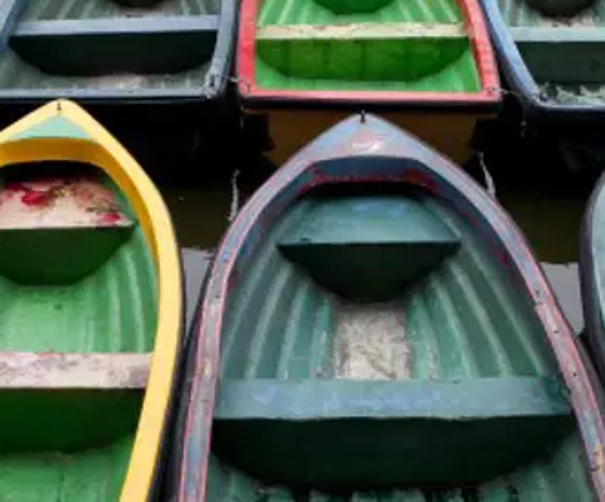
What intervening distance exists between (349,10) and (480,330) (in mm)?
3584

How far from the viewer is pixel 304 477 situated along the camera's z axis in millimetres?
3179

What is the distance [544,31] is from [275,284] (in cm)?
277

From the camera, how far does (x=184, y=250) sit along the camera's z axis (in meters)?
5.02

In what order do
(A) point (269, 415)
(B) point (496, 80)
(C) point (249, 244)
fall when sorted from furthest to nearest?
(B) point (496, 80) → (C) point (249, 244) → (A) point (269, 415)

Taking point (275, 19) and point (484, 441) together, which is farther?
point (275, 19)

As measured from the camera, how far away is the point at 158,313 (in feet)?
11.0

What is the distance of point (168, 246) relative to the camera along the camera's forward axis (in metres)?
3.61

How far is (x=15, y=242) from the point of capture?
4.04 meters

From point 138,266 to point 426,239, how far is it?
1.22m

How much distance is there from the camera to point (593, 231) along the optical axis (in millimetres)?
3626

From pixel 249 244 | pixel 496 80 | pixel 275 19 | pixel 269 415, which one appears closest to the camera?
pixel 269 415

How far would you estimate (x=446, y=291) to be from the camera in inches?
152

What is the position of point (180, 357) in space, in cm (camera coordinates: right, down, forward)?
(-43, 37, 326)

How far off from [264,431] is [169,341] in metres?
0.47

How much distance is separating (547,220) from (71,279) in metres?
2.61

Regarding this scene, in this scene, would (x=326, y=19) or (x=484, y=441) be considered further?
(x=326, y=19)

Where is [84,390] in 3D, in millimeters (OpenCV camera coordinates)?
(-736, 469, 3151)

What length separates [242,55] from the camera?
5.09 metres

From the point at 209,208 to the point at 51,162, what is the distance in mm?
1120

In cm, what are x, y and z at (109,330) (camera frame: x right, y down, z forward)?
(-79, 32, 381)

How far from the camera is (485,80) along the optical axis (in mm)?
4929
